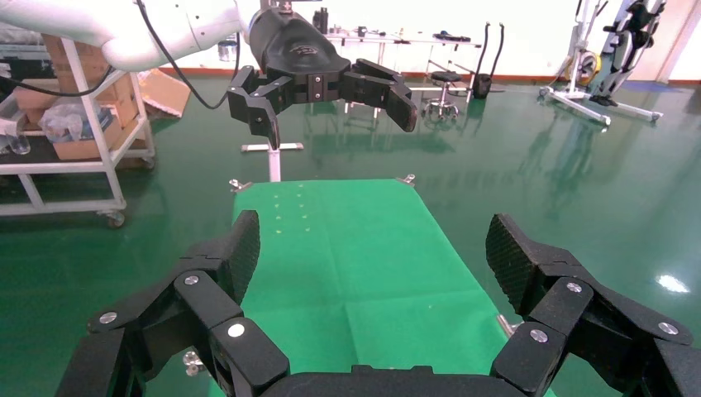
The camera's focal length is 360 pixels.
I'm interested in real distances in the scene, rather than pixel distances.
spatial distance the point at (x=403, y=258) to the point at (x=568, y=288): 875 mm
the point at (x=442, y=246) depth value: 1000 mm
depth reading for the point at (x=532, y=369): 73 mm
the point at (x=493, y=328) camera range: 775 mm
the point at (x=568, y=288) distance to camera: 99 mm
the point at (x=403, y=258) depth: 962 mm
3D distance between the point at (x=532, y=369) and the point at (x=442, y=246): 955 mm
